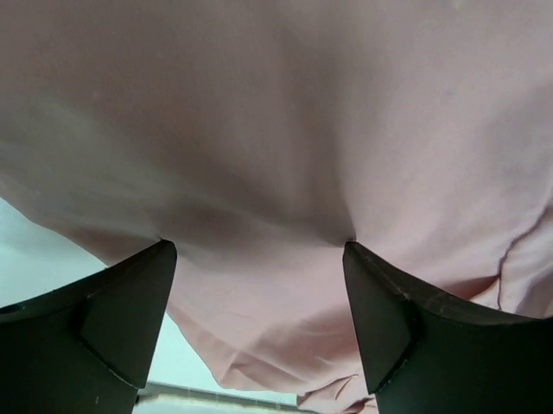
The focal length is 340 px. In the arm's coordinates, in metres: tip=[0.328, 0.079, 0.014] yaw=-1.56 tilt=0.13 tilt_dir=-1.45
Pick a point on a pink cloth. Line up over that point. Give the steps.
Pink cloth: at (256, 134)
Where the gripper would land: (257, 243)
Error right in the picture ≈ 0.002 m
Error up in the picture ≈ 0.058 m
Picture right, in the arm's axes = (cos(yaw), sin(yaw)) = (cos(-1.56), sin(-1.56)) = (0.011, -1.000)
Picture up, in the arm's axes = (-sin(yaw), cos(yaw)) = (1.000, 0.011)
Move = error right × picture right + error up × picture up = 0.002 × (0.011, -1.000) + 0.058 × (1.000, 0.011) = (0.058, -0.001) m
Target = tip + move = (0.328, 0.079) + (0.058, -0.001) = (0.386, 0.078) m
Length of the move = √(0.058² + (-0.001)²) = 0.058 m
Lined up before the move (within 0.02 m)? 0.058 ≥ 0.02, so no
